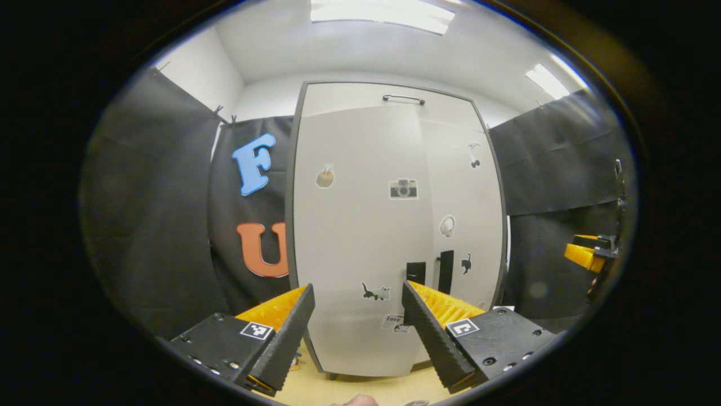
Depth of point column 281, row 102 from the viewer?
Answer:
101.8 centimeters
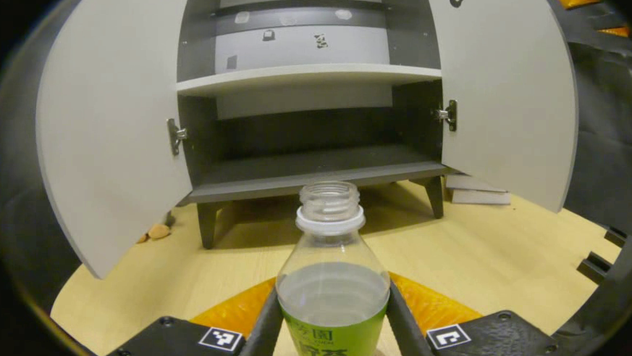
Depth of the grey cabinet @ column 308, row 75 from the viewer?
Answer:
33.3 centimeters
